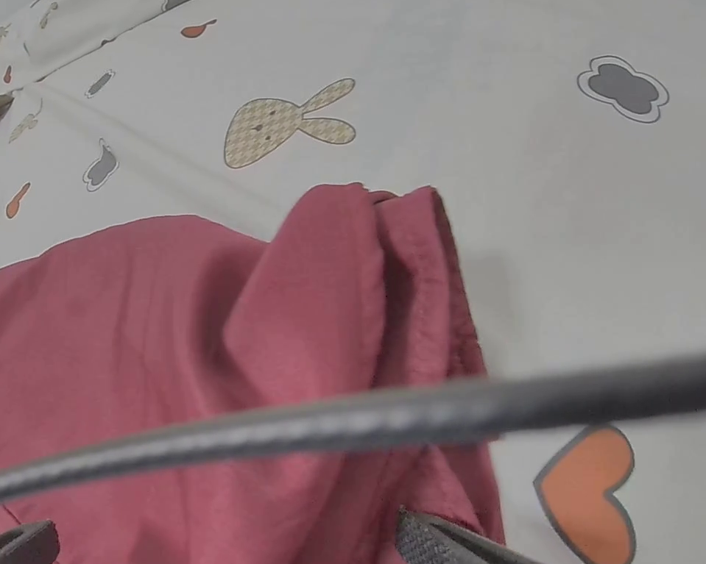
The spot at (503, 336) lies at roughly 13.2 cm from the camera.
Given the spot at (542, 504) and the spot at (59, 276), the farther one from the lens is the spot at (59, 276).
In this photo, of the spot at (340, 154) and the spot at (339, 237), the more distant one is the spot at (340, 154).
